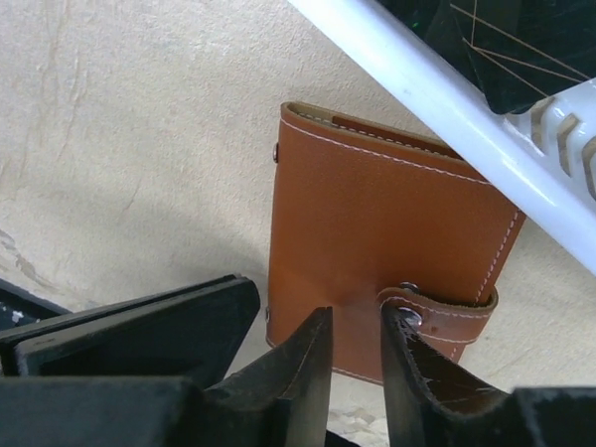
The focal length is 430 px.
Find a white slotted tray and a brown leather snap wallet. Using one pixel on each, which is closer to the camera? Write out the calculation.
White slotted tray: at (564, 174), depth ≈ 9.8 cm
Brown leather snap wallet: at (391, 219), depth ≈ 13.3 cm
Compare the depths: 9.8 < 13.3
Closer: white slotted tray
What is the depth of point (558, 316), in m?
0.16
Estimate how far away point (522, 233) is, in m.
0.14
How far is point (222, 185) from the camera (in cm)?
16.2
